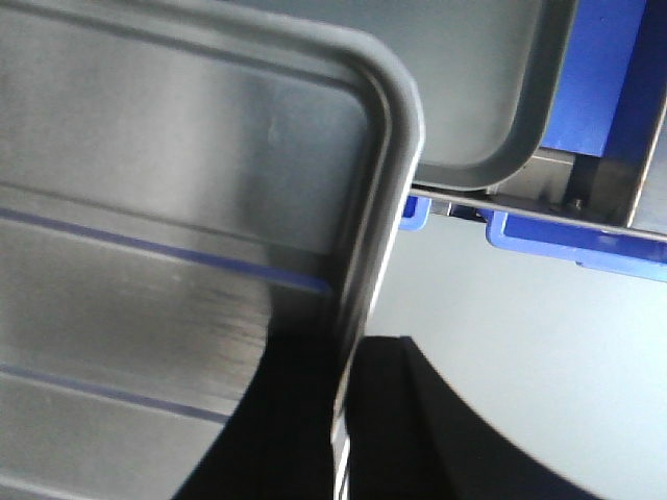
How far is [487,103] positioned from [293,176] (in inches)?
7.45

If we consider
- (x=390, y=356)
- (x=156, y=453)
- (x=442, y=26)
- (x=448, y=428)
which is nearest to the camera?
(x=448, y=428)

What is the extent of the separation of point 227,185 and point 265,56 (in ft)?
0.10

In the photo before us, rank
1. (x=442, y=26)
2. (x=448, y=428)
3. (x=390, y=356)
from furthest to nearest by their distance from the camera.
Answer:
1. (x=442, y=26)
2. (x=390, y=356)
3. (x=448, y=428)

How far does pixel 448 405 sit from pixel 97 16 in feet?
0.34

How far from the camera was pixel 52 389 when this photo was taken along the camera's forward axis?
0.14 metres

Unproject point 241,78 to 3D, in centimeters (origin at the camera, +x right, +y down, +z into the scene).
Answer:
(-2.0, -3.3, 11.1)

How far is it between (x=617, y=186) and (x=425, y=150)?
0.10m

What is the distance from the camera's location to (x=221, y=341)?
0.391ft

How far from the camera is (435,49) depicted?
0.872ft

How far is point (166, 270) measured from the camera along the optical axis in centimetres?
11.6

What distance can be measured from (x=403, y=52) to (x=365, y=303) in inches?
7.56

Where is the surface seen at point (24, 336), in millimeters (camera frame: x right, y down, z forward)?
(-79, 27, 134)

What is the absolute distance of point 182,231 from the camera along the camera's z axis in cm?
11.5

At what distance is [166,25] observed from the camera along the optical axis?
10.8 cm

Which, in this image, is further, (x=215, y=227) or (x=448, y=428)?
(x=215, y=227)

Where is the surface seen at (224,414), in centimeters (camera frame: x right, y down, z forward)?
(-2.8, 4.6, 13.3)

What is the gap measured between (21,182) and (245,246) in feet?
0.18

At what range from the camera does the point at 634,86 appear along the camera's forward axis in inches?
10.52

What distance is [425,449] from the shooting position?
2.91 inches

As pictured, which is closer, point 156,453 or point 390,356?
point 390,356

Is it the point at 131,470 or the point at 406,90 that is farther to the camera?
the point at 131,470

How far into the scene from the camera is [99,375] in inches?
5.25
